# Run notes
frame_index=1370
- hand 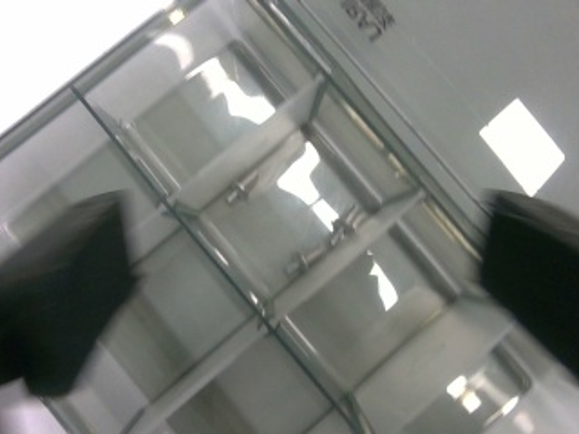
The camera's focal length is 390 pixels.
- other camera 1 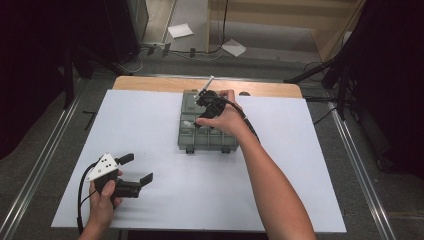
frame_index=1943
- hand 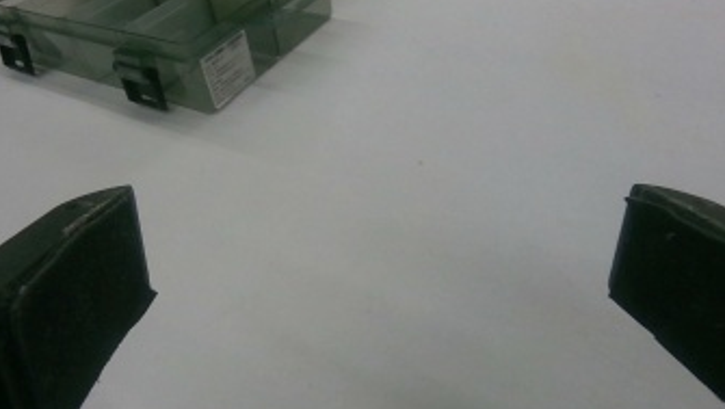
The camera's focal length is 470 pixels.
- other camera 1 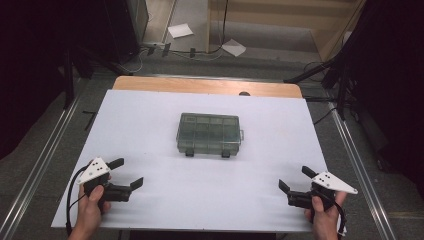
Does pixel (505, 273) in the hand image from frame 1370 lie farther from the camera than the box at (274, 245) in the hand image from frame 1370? No.
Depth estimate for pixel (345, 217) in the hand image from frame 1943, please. It's 18.9 centimetres away.
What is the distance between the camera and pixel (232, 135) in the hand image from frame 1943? Its depth is about 23.7 centimetres.
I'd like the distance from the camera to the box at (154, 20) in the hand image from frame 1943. About 25.3 centimetres from the camera.
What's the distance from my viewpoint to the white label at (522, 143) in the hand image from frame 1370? About 16.8 centimetres.
